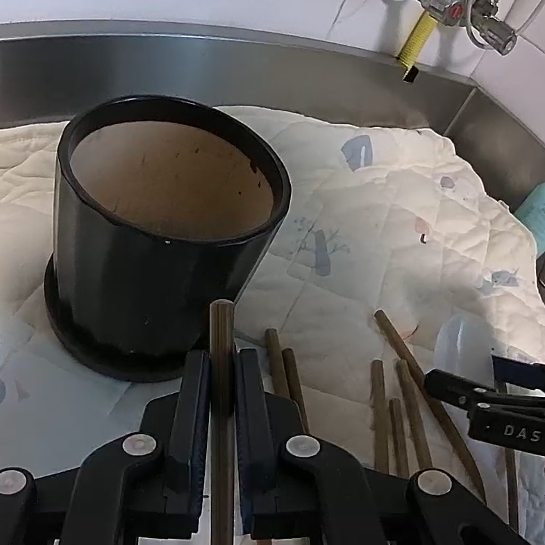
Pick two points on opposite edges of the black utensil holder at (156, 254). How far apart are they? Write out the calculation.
Physical size ≈ 14.8 cm
Opposite edges: (73, 356), (211, 108)
Size in the image = √((211 - 73)² + (356 - 108)²) = 284 px
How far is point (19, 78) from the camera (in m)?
0.228
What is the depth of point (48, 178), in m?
0.279
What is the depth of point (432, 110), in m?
0.504
